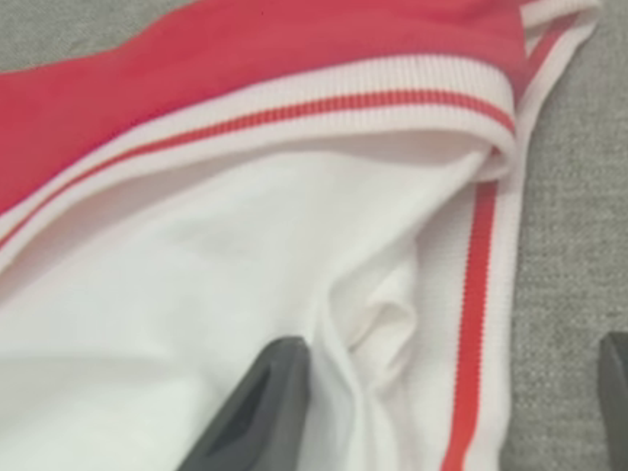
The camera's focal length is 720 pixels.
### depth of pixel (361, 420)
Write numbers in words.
Nine centimetres

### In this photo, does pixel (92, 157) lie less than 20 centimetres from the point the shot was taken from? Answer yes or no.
Yes

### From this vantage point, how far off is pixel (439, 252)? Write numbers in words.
Eleven centimetres

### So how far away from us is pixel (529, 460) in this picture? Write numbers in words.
Nine centimetres

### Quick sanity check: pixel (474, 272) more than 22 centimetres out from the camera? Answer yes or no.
No

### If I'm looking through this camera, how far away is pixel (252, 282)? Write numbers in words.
Eleven centimetres

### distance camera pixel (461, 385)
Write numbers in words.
Nine centimetres

